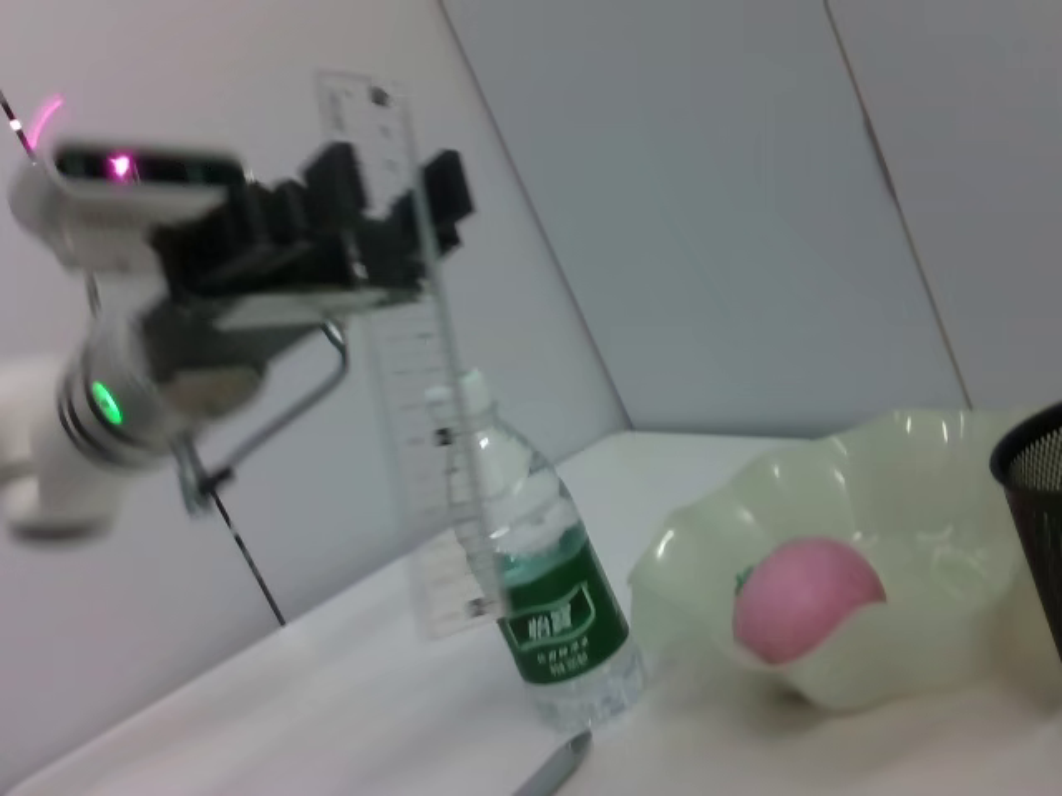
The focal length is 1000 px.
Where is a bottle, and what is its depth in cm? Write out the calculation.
Position in the image: (566, 630)
Edges: (464, 403), (605, 720)
Apparent span = sqrt((605 - 464)^2 + (720 - 403)^2) = 347 px
Physical span ≈ 16.9 cm
Distance from the camera = focal length * physical span / apparent span = 1000 * 16.9 / 347 = 48.7 cm
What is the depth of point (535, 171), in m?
0.903
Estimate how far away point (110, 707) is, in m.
0.806
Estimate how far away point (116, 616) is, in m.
0.811
